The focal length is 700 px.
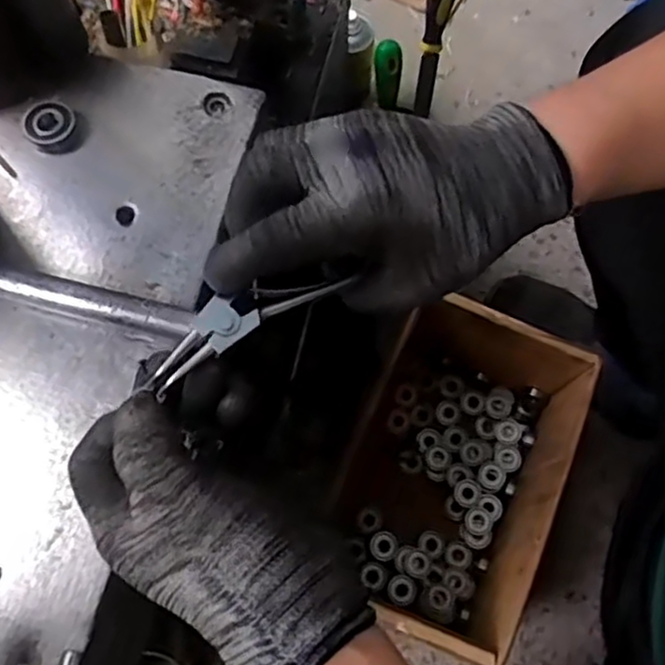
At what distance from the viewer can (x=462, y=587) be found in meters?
0.767

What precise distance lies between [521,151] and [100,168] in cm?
28.4

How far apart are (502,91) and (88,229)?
76.0 centimetres

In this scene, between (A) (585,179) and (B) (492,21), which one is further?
(B) (492,21)

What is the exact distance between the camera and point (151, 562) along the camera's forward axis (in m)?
0.284

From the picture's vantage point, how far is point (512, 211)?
12.92 inches

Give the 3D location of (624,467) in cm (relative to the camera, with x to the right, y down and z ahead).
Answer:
(34.3, 15.8, 81.2)

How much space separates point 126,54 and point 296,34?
0.166 meters

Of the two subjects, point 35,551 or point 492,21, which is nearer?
point 35,551

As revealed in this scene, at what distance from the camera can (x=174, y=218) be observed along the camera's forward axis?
1.509 ft

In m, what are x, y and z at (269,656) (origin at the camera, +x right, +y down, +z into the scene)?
(-0.024, 0.125, 0.275)

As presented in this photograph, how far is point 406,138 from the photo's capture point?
12.69 inches

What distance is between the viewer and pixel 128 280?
444 millimetres

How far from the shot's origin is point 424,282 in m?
0.334

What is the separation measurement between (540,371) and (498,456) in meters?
0.119

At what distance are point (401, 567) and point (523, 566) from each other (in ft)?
0.569

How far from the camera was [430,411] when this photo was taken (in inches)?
32.86

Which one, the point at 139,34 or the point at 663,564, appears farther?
the point at 139,34

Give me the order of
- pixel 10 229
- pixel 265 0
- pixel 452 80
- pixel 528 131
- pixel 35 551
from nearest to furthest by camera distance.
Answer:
pixel 528 131
pixel 35 551
pixel 10 229
pixel 265 0
pixel 452 80

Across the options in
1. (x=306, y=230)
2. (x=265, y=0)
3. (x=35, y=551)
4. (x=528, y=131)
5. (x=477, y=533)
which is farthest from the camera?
(x=477, y=533)

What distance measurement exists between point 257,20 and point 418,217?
16.23 inches

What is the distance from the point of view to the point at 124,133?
0.482 m

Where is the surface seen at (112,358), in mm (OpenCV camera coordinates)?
(-132, 16, 427)
